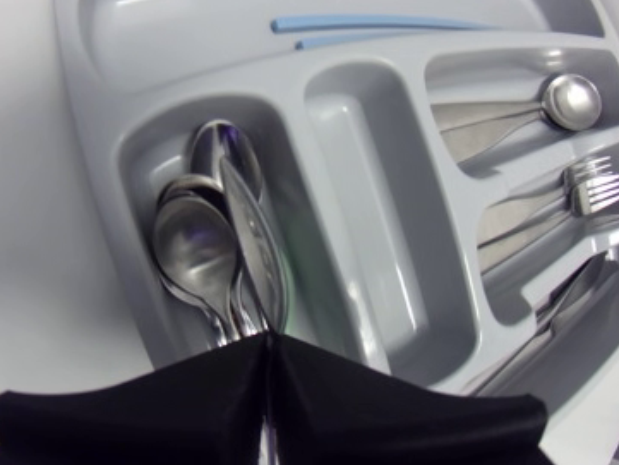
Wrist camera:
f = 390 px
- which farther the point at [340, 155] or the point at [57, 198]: the point at [340, 155]
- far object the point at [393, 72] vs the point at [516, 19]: the point at [516, 19]
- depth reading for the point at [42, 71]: 0.130 m
